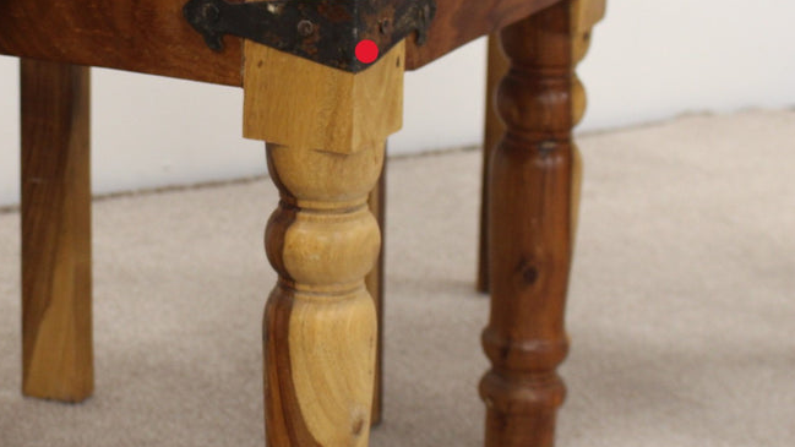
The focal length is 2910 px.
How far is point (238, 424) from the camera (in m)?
2.29
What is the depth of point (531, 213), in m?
2.08
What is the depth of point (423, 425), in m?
2.29
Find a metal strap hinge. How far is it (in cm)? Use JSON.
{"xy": [315, 22], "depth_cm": 165.5}
